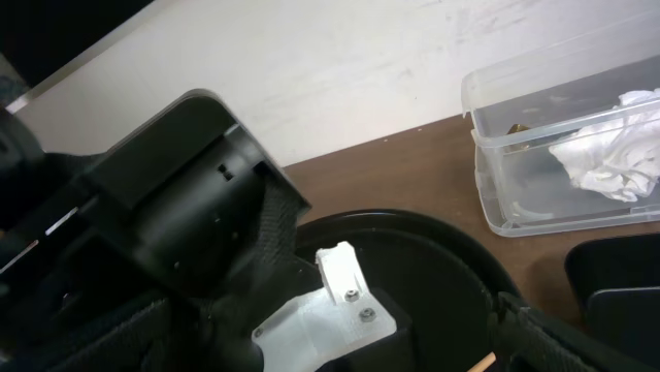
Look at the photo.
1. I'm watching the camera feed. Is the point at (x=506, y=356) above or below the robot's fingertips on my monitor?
Below.
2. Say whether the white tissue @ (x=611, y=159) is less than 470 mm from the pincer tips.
Yes.
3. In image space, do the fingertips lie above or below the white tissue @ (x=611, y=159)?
Below.
